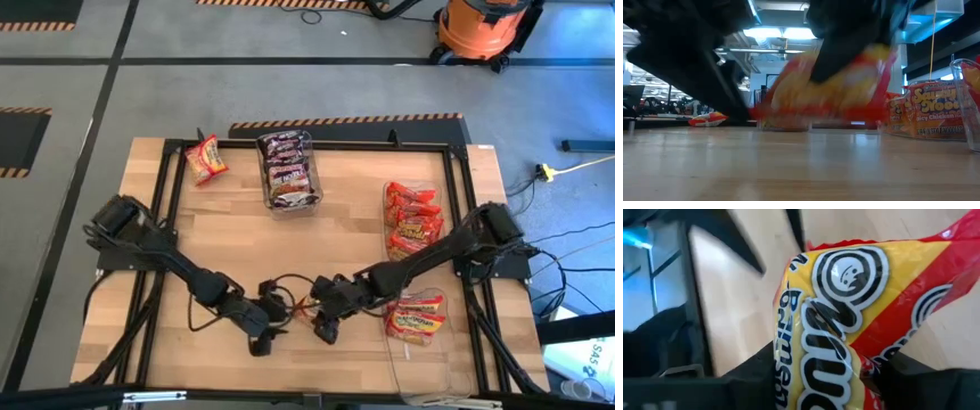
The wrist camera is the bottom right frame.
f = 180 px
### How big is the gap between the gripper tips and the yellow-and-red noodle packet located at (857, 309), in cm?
5 centimeters

